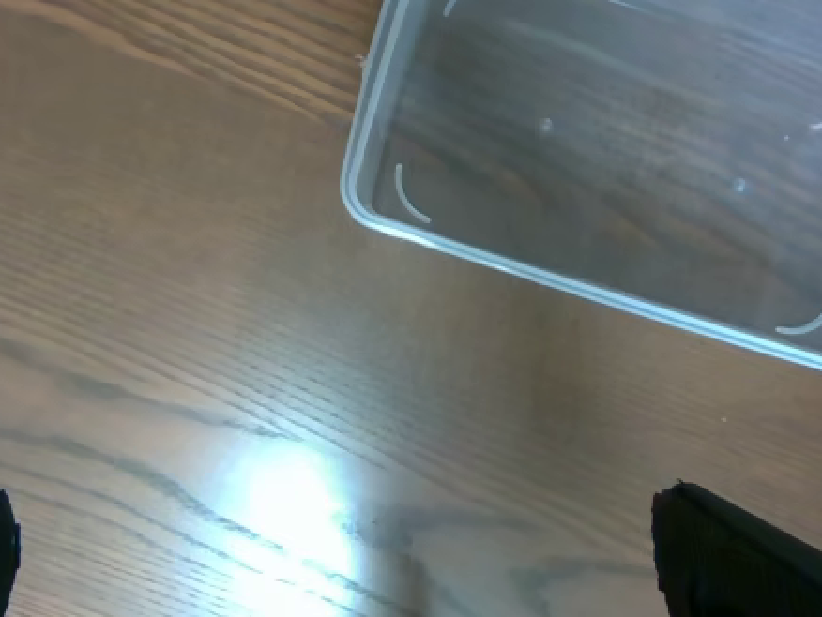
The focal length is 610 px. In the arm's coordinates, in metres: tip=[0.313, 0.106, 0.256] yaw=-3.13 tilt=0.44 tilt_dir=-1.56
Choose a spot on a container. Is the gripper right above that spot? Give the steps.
Container: at (652, 132)
Going straight down, the gripper lands at: (356, 348)
Gap right in the image ≈ 0.174 m
Gap up in the image ≈ 0.129 m
Image right, in the arm's axes = (cos(yaw), sin(yaw)) = (cos(-3.13), sin(-3.13)) = (-1.000, -0.012)
Image up, in the arm's axes = (-sin(yaw), cos(yaw)) = (0.012, -1.000)
Move = gap right · image right + gap up · image up = 0.174 · (-1.000, -0.012) + 0.129 · (0.012, -1.000) = (-0.172, -0.131) m
New position = tip + move = (0.313, 0.106) + (-0.172, -0.131) = (0.141, -0.025) m
Distance to move = √((-0.172)² + (-0.131)²) = 0.216 m
Lined up (within 0.02 m)? 0.216 ≥ 0.02, so no
